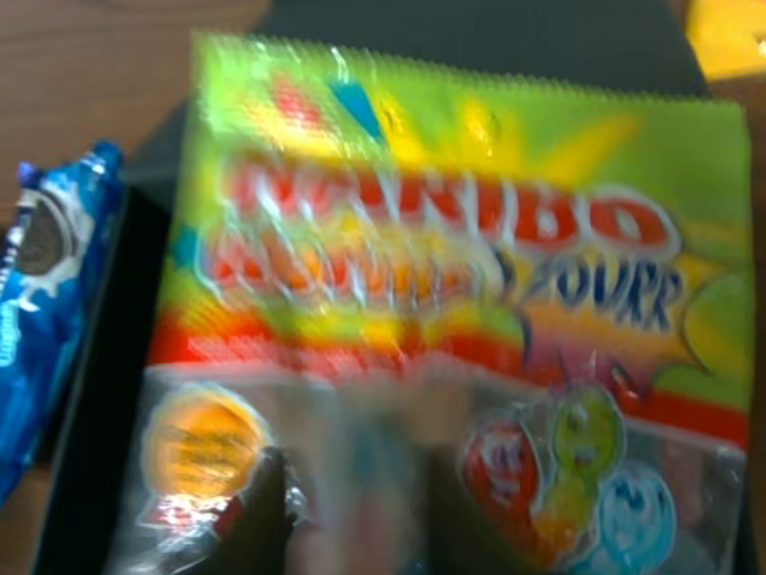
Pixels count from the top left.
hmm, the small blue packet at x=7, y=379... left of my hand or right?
Left
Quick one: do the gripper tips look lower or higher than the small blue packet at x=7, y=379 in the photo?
Lower
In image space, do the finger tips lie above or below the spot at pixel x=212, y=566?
Above
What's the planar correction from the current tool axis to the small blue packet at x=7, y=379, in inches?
Left by 6.4 inches, down by 3.1 inches
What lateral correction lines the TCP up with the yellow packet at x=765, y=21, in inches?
Right by 6.3 inches
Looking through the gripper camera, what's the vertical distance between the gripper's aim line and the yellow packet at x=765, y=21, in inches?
Up by 3.0 inches
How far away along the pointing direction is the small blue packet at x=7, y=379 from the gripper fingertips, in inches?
5.8 inches
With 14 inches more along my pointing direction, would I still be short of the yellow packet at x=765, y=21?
No
